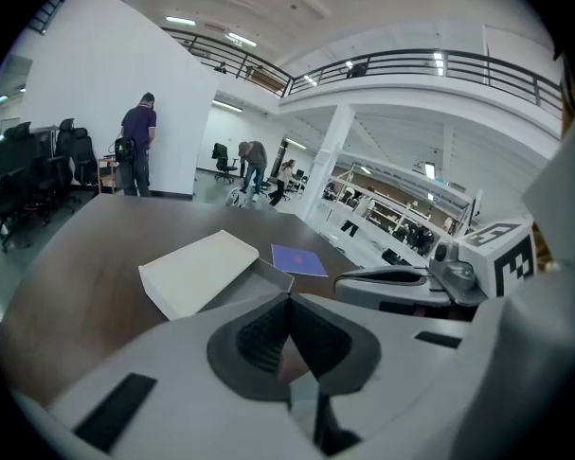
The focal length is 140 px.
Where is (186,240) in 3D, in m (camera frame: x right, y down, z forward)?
(-0.334, 0.039, 0.412)

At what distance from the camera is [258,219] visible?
75.4 cm

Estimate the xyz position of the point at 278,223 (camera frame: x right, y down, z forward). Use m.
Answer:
(-0.048, -0.035, 0.796)

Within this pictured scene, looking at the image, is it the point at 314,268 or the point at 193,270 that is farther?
the point at 314,268

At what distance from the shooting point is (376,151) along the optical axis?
3.47m

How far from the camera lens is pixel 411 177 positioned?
1.31 meters

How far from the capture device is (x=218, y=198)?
110.94 inches

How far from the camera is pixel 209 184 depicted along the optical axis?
3430 millimetres

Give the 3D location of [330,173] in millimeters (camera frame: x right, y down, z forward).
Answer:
(736, -968, 2291)

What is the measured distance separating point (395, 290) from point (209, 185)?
398.1 cm

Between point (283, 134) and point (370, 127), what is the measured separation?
3613mm

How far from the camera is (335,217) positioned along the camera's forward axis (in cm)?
480.8

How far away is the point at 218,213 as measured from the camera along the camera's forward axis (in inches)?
25.65

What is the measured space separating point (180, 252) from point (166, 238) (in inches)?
7.63

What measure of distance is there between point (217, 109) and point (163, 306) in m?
5.50

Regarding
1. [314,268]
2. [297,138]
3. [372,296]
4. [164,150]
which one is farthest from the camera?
[297,138]

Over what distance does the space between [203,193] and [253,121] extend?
3448 millimetres

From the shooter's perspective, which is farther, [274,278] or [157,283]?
[274,278]

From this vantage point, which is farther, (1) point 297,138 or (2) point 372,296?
(1) point 297,138

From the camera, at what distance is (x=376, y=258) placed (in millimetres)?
2044

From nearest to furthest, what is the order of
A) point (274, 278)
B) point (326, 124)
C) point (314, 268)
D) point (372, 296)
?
point (372, 296) → point (274, 278) → point (314, 268) → point (326, 124)

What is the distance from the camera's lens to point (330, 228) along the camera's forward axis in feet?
8.49

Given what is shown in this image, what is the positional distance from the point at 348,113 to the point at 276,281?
2.66 metres
